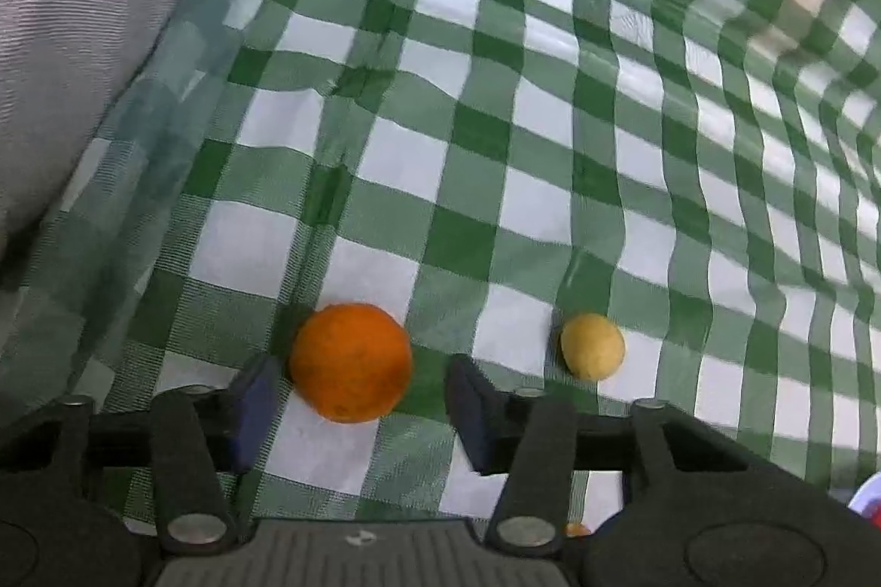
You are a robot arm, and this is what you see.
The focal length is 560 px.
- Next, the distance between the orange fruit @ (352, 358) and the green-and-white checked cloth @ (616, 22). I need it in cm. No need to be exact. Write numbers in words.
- Twenty-nine centimetres.
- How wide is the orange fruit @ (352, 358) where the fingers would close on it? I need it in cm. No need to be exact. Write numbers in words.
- Four centimetres.
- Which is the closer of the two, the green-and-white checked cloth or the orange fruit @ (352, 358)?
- The orange fruit.
